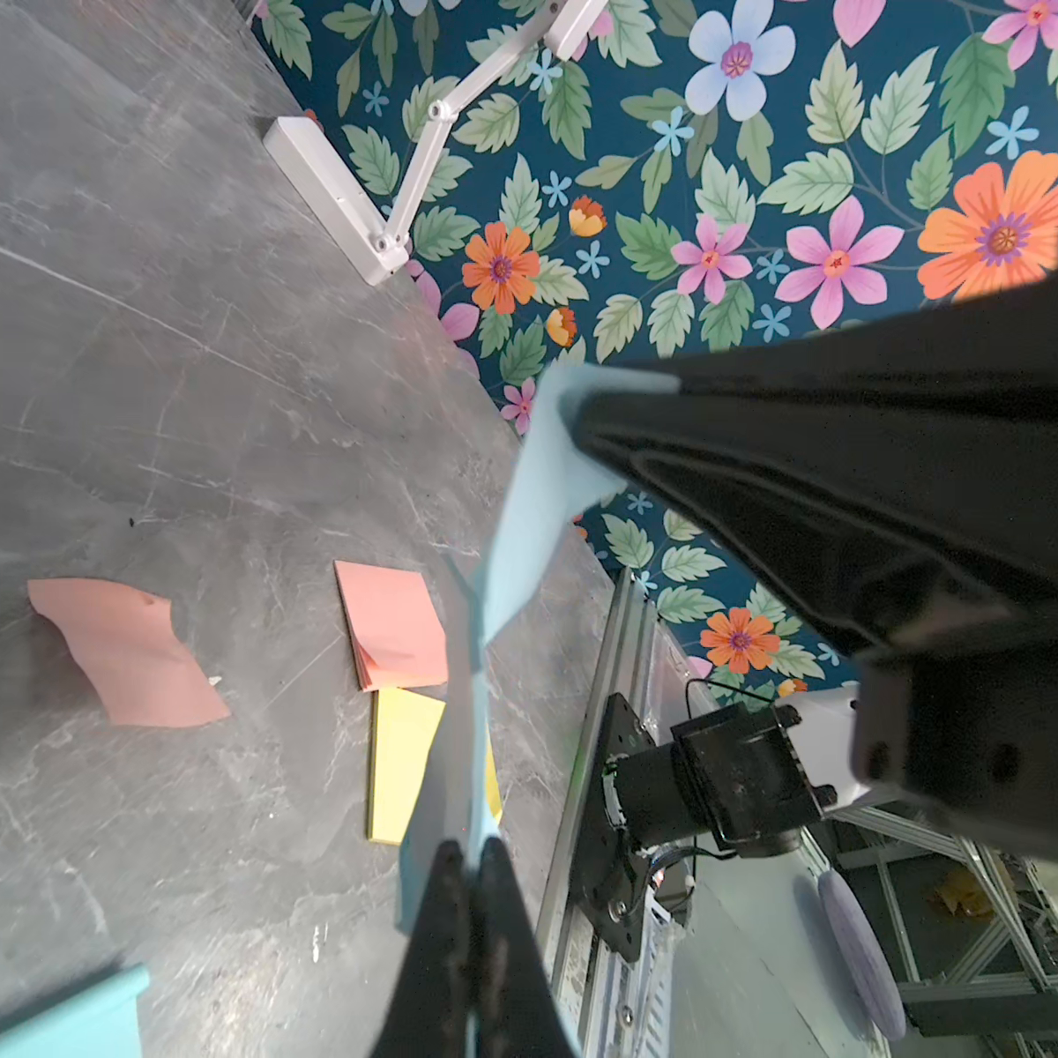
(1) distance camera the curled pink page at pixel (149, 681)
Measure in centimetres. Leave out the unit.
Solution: 24.3
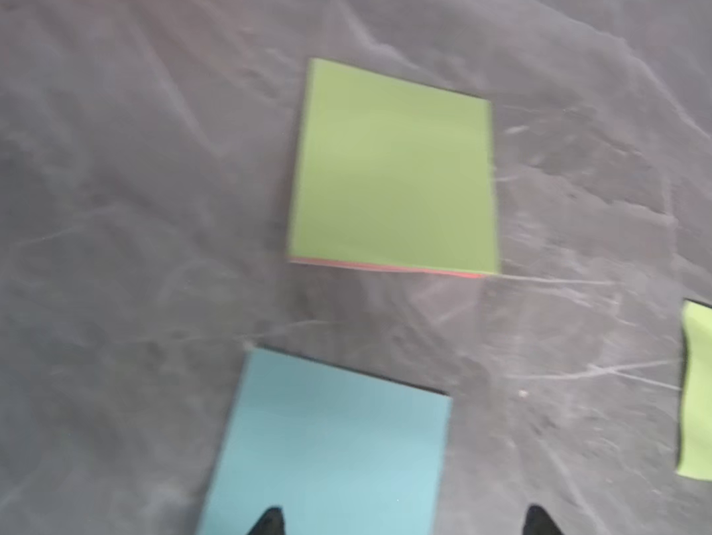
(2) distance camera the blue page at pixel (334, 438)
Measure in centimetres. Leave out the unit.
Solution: 15.6
